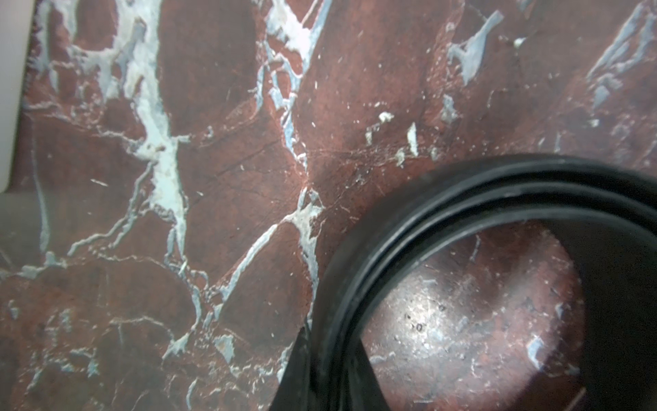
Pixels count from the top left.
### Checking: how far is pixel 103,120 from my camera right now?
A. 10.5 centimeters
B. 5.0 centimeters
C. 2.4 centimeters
A

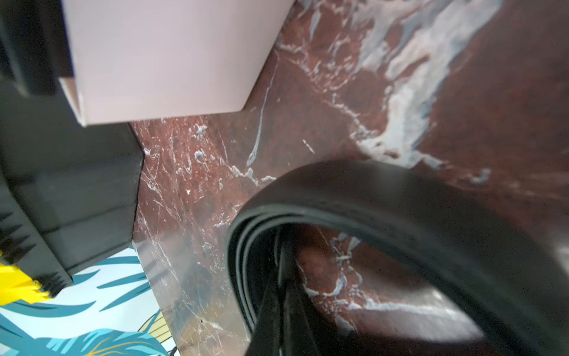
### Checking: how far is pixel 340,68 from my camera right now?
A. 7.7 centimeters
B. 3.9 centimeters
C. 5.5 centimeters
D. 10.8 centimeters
A

